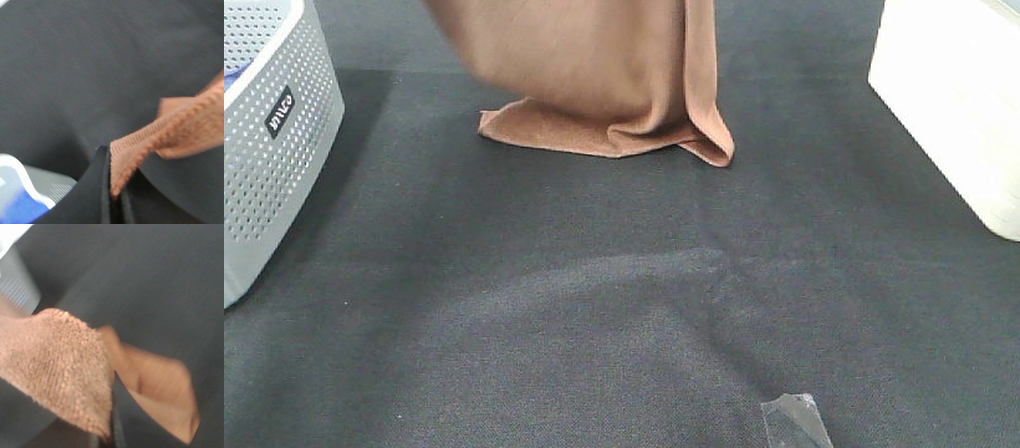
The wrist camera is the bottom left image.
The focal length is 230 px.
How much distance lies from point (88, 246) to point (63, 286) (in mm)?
161

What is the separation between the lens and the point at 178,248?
2.048 feet

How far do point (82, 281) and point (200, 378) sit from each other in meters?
0.363

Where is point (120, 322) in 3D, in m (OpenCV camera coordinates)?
(0.018, -0.030, 0.529)

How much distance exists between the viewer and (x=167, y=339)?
1.627 feet

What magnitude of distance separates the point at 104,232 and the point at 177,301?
32.7 cm

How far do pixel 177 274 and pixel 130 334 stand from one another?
8.11 inches

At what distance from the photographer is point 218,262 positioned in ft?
1.918

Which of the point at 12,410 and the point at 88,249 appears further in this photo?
the point at 88,249

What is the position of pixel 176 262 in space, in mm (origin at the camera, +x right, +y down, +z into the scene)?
(165, -189, 603)

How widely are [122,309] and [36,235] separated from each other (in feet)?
1.368

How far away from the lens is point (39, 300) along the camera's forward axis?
1.957 feet

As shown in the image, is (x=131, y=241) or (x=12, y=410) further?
(x=131, y=241)

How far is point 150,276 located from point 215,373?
0.275m

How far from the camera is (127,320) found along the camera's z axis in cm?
53.0

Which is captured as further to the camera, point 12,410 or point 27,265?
point 27,265

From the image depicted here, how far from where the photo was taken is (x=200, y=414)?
42.0 centimetres

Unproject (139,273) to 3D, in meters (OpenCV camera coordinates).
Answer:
(0.070, -0.160, 0.597)

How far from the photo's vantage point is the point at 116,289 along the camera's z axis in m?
0.580

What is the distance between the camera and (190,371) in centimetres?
45.6

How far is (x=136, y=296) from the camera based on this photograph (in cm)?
56.2
